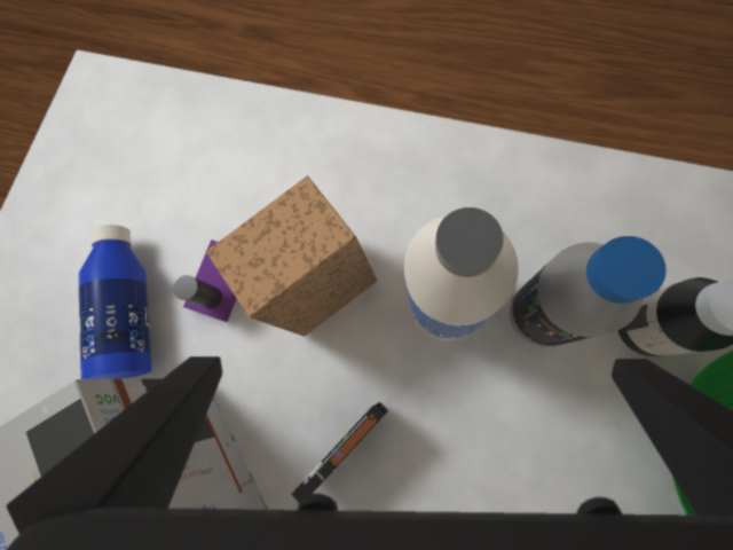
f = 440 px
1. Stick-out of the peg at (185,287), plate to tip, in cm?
4.3 centimetres.
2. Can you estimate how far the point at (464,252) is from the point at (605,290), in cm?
6.9 centimetres.
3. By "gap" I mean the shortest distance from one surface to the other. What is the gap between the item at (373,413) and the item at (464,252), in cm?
6.6 centimetres.
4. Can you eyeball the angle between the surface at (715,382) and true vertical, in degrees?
48°.
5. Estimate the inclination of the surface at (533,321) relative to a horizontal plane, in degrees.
90°.
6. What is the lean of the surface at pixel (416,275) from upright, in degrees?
29°.
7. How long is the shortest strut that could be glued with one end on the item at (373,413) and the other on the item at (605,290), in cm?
11.8 centimetres.
